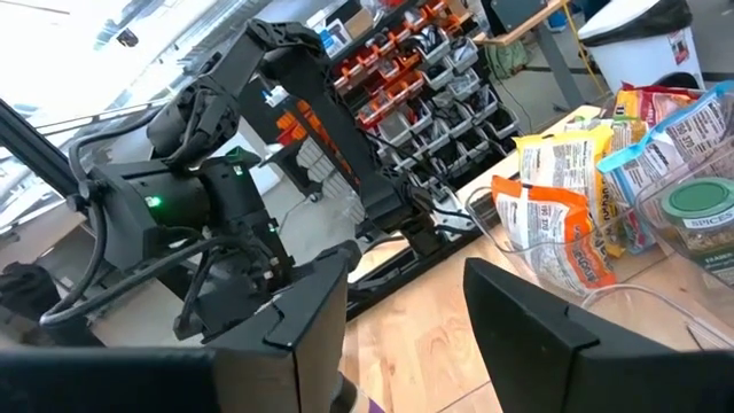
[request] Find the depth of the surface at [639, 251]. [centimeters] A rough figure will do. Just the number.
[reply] 40
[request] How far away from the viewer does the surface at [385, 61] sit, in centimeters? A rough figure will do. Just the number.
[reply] 212
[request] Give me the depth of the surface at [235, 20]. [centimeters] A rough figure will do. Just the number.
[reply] 430
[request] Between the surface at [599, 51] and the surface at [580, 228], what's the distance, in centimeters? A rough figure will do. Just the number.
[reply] 191
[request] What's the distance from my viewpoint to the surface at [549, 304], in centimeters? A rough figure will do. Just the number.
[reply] 7
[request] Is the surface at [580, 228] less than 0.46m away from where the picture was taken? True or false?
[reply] true
